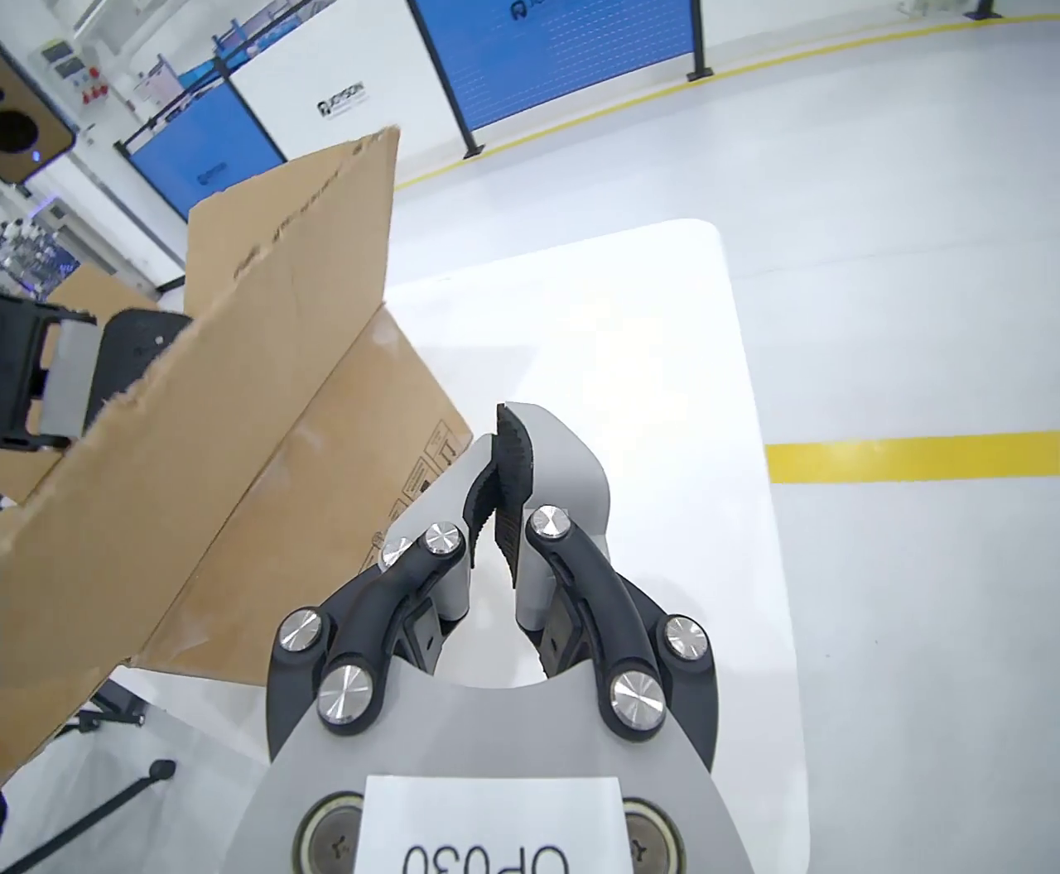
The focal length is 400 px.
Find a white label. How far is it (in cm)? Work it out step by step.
Location: (417, 823)
Endpoints: (361, 825), (624, 825)
Size in the image = 624 - 361 = 263 px
Physical size ≈ 3.3 cm
Distance = focal length × physical size / size in the image = 400 × 3.3 / 263 = 5.0 cm
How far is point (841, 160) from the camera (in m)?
1.272
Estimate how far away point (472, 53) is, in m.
2.181
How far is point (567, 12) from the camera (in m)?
1.948
